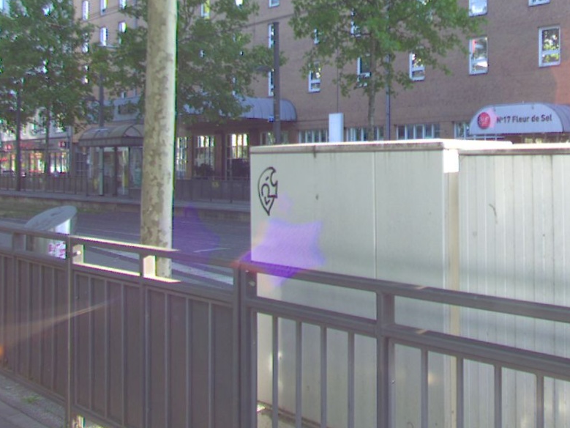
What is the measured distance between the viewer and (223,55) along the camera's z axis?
28295mm

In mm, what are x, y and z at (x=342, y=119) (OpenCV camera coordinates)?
(3260, -5143, 40871)

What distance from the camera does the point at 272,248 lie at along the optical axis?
14.9m

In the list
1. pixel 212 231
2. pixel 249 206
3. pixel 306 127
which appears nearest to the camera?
pixel 249 206

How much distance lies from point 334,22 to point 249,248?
8352 millimetres

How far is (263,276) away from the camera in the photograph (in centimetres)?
1128

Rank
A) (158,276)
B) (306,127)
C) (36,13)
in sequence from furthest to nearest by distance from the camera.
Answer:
(306,127), (36,13), (158,276)

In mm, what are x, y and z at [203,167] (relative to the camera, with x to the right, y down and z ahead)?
(-5567, -3224, 52364)

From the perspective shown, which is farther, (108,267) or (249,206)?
(108,267)

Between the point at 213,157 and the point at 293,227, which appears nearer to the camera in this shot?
the point at 293,227

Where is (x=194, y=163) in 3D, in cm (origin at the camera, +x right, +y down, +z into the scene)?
(-635, -360, 5327)

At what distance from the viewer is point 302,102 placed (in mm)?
43539

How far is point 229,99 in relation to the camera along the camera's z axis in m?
29.3

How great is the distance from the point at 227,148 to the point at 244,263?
126ft

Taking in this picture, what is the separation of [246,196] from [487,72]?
32.2 m

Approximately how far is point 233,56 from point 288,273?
65.3ft

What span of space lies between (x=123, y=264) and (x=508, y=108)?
22.1 m

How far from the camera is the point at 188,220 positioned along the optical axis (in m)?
24.2

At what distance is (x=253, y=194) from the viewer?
3129mm

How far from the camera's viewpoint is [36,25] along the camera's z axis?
40.0 meters

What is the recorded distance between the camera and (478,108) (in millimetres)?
33625

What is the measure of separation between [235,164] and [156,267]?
3634 cm

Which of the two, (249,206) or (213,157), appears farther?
(213,157)
